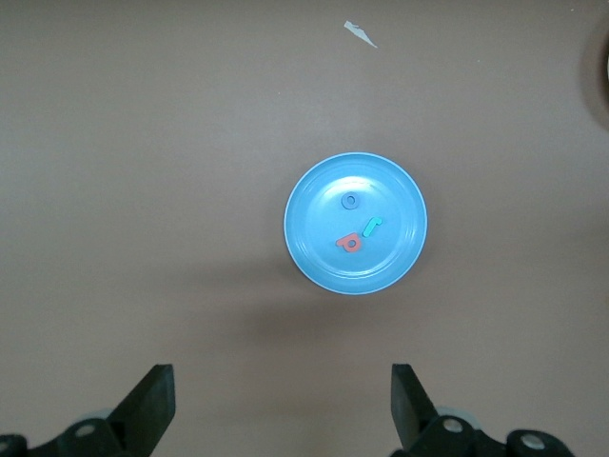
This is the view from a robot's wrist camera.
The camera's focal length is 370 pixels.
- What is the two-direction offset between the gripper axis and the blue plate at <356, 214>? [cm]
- The sideways and vertical offset from the gripper's axis to the blue plate at <356, 214> is 7.9 cm right and 5.6 cm up.
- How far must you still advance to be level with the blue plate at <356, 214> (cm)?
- Around 36.8 cm to go.
